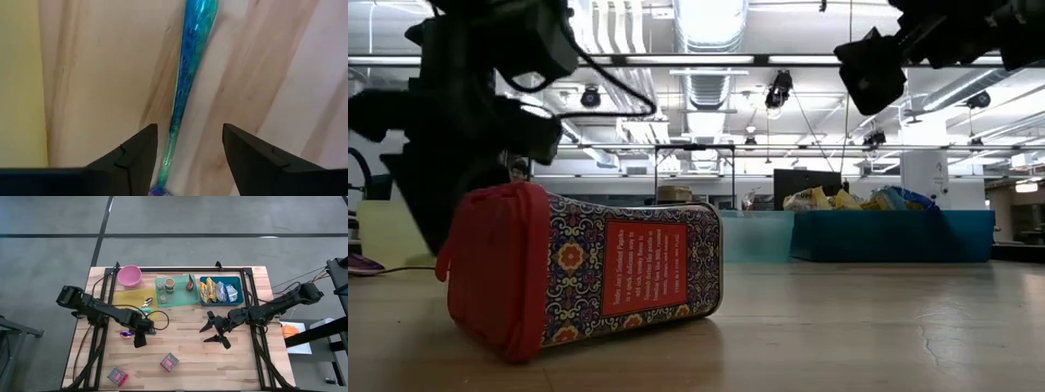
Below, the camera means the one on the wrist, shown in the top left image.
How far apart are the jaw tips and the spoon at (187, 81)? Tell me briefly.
That's about 3.1 cm.
